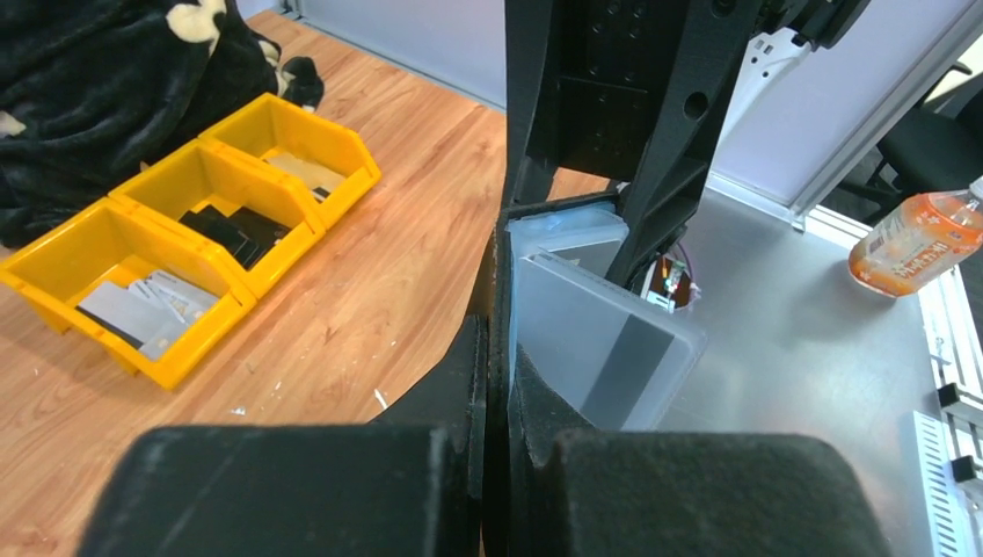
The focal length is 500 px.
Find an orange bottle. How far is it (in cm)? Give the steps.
Position in the image: (926, 237)
Edge pixels: (902, 203), (946, 270)
Size in the image = √((946 − 902)² + (270 − 203)²) = 80 px
Physical size ≈ 11.1 cm
Distance from the camera = focal length × physical size / size in the image = 500 × 11.1 / 80 = 69.4 cm
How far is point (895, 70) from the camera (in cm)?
67.2
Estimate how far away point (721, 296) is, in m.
0.706
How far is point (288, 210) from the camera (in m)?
0.592
